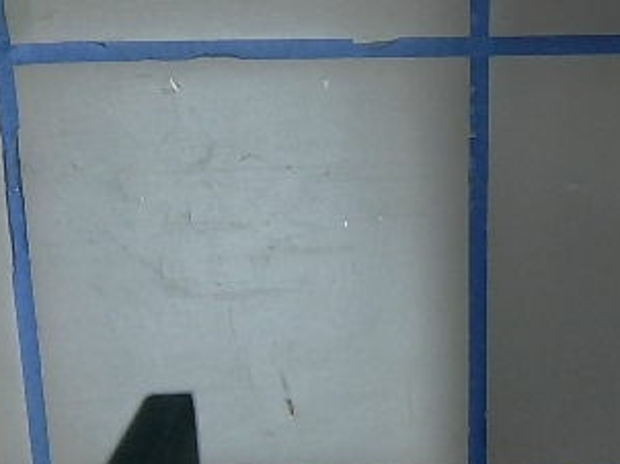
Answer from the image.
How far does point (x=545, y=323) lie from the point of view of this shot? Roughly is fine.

It's 51 cm away.

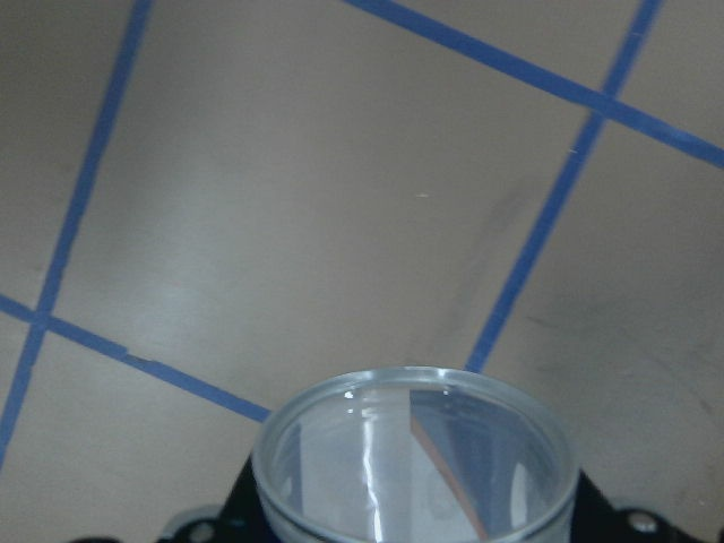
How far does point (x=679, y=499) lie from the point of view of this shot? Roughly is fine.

It's 31 cm away.

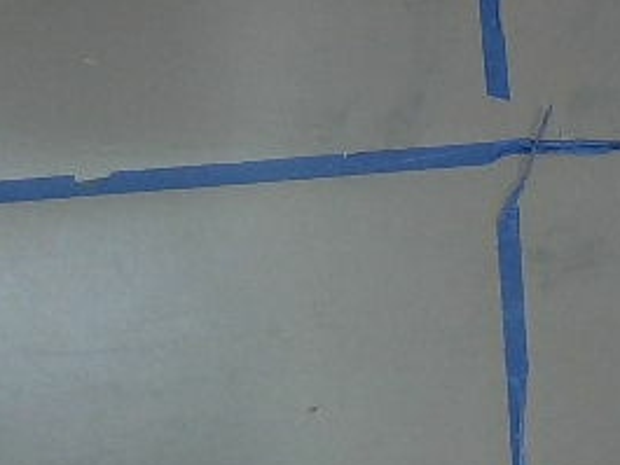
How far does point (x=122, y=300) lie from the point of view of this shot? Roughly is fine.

It's 50 cm away.

